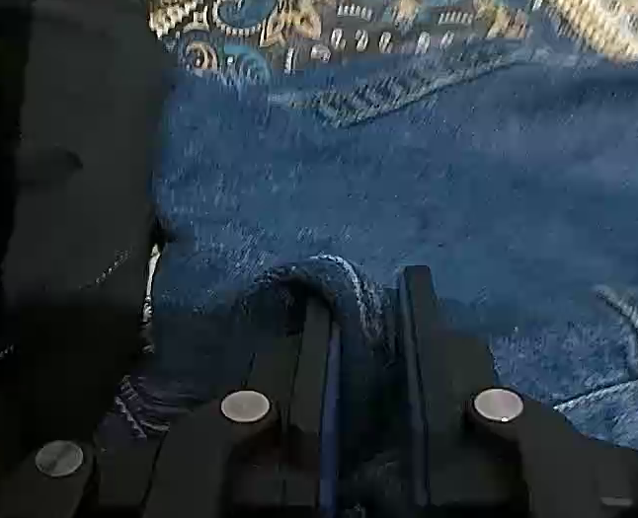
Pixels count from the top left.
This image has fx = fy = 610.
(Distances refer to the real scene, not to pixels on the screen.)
### Distance, point [98, 14] to point [9, 51]? No need to be exact.
3 centimetres.

### Point [204, 138]: less than 30 centimetres from camera?
Yes.

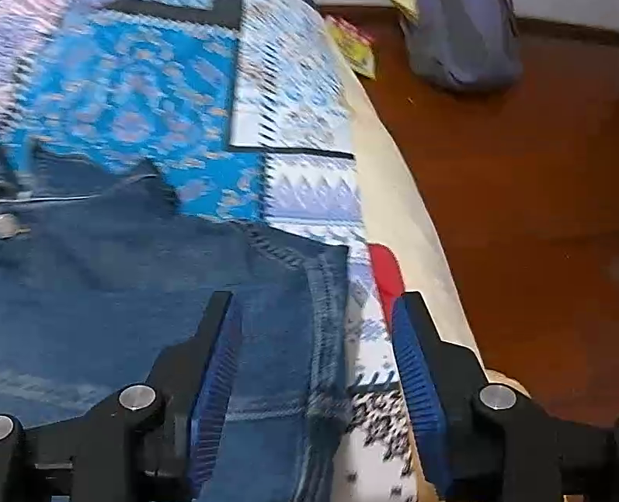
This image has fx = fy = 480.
### Distance, point [133, 266] to point [392, 242]? No need to be exact.
23 centimetres.

### Point [133, 266]: less than 60 centimetres from camera?
Yes.

